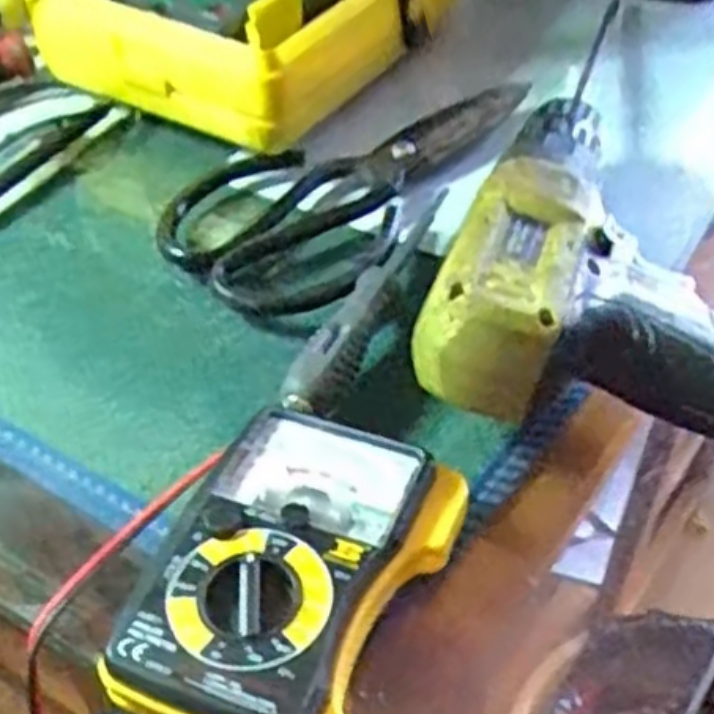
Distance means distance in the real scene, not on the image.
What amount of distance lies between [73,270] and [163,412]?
0.096 m

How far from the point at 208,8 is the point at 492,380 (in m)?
0.245

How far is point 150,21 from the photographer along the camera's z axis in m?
0.477

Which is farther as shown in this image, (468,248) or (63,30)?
(63,30)

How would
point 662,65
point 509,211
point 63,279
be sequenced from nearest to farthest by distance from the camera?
point 509,211 → point 63,279 → point 662,65

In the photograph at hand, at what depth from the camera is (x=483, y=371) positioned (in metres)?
0.338

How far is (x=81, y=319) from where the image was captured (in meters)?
0.421

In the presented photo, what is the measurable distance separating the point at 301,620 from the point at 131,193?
270 millimetres

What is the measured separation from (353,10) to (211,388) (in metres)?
0.196

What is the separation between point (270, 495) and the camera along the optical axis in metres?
0.317

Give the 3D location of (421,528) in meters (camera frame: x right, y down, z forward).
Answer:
(0.020, 0.054, 0.309)

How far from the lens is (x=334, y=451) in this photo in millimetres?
332

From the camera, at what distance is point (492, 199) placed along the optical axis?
0.370m

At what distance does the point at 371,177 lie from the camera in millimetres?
459

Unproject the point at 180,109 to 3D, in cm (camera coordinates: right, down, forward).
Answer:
(-8.2, -11.3, 49.0)

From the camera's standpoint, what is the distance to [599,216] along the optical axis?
368 millimetres

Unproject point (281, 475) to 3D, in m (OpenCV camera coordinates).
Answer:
(-0.025, 0.039, 0.325)

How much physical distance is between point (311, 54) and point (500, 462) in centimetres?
20.7

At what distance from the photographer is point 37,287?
1.417 ft

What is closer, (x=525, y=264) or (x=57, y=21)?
(x=525, y=264)

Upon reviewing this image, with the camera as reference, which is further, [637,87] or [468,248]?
[637,87]

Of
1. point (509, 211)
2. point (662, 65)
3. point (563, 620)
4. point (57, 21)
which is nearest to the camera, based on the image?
point (509, 211)
